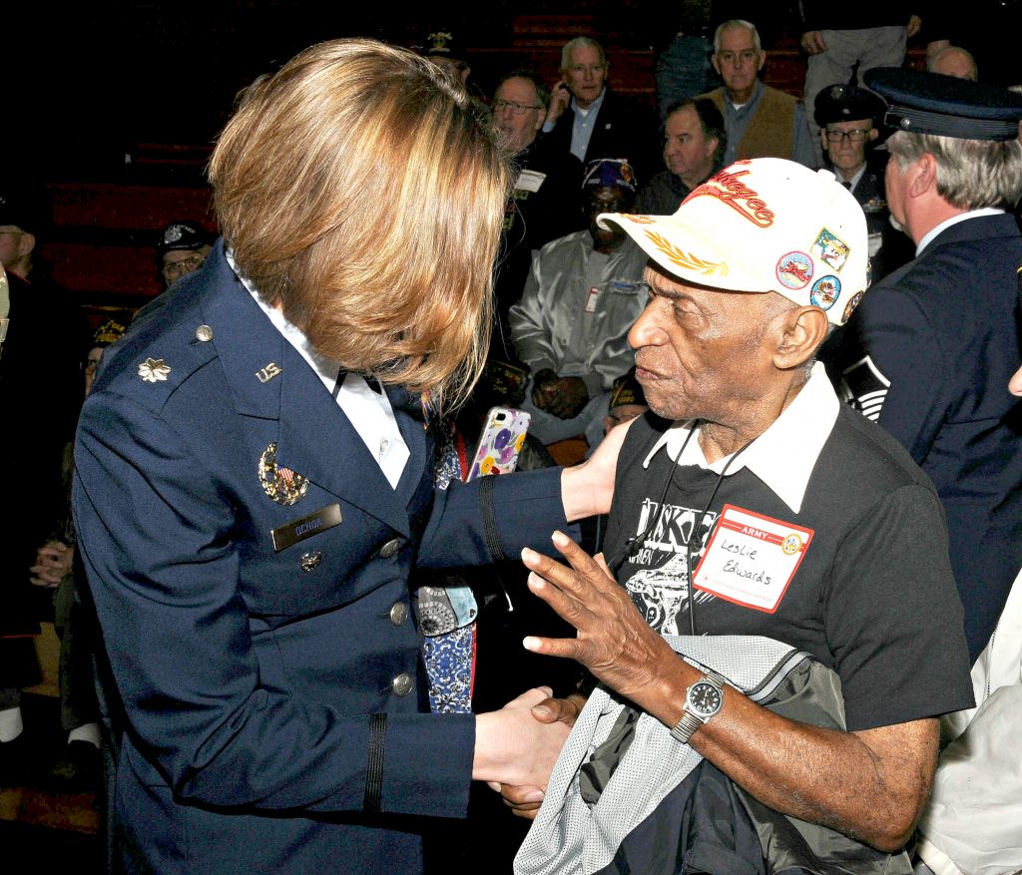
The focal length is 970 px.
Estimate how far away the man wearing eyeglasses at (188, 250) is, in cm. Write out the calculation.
Opposite edges: (169, 223), (169, 287)
Real span ≈ 31.7 cm
Apparent span = 287 − 223 = 64 px
Depth = focal length × real span / apparent span = 970 × 31.7 / 64 = 480.5 cm
